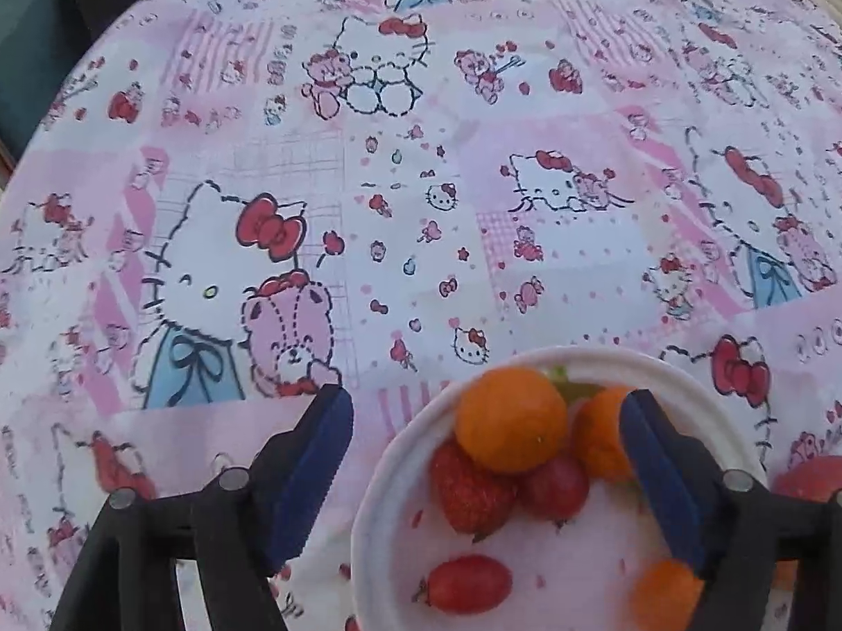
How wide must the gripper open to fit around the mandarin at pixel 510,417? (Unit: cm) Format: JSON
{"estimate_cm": 4.3}
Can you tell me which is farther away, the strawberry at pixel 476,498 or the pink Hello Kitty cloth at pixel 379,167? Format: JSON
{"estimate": "pink Hello Kitty cloth"}
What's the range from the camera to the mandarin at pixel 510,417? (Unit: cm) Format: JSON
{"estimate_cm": 15.2}
